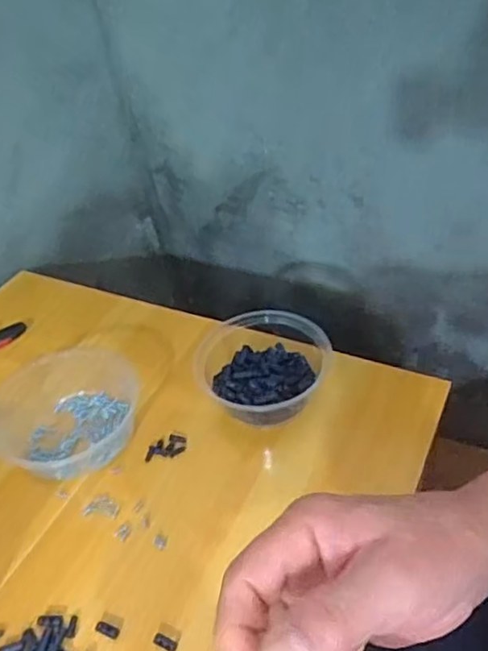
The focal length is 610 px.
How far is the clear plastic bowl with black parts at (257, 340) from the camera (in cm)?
63.3
